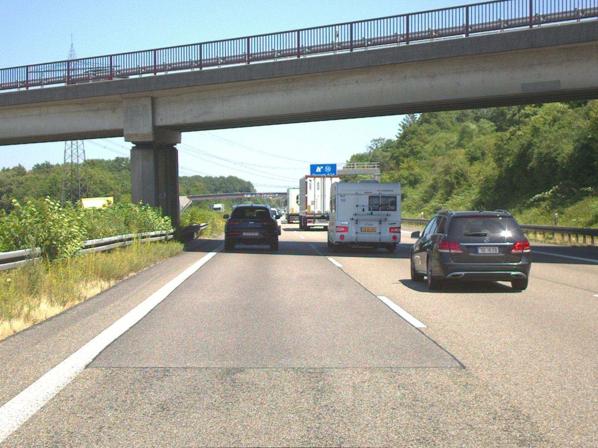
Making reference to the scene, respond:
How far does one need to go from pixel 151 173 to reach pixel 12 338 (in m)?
35.8

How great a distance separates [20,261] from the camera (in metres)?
22.3

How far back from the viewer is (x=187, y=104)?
48215 mm

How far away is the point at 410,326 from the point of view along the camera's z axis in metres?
16.8

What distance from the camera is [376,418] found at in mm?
9485

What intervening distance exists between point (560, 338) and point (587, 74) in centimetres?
2301

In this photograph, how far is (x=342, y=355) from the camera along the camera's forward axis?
13.3 m

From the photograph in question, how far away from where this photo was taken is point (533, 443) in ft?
27.8

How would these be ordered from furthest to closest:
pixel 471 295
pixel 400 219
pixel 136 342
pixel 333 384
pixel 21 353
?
pixel 400 219
pixel 471 295
pixel 136 342
pixel 21 353
pixel 333 384

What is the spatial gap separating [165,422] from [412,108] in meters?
38.7

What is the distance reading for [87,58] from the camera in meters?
50.1

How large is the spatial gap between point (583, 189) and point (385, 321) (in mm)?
58289

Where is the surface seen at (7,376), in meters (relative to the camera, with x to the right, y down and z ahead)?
(-2.64, 1.37, 11.54)

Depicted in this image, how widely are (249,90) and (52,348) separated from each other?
1287 inches

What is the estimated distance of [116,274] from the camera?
26256 millimetres

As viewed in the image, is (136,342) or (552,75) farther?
(552,75)

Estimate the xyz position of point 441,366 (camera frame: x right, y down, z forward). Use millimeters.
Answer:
(1372, 1359, 12347)

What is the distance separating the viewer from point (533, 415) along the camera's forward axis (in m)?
9.57

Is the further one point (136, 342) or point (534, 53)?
point (534, 53)

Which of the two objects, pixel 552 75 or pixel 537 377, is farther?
pixel 552 75

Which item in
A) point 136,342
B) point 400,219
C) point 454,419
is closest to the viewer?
point 454,419

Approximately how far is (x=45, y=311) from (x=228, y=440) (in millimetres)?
10162

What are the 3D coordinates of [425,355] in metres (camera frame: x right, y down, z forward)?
(1.35, 1.39, 13.61)
